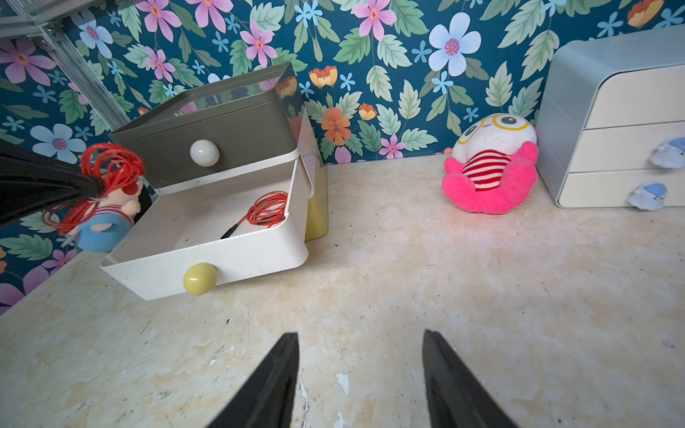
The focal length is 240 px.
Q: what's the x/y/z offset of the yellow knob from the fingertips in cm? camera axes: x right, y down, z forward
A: -14.7, 0.8, 13.4
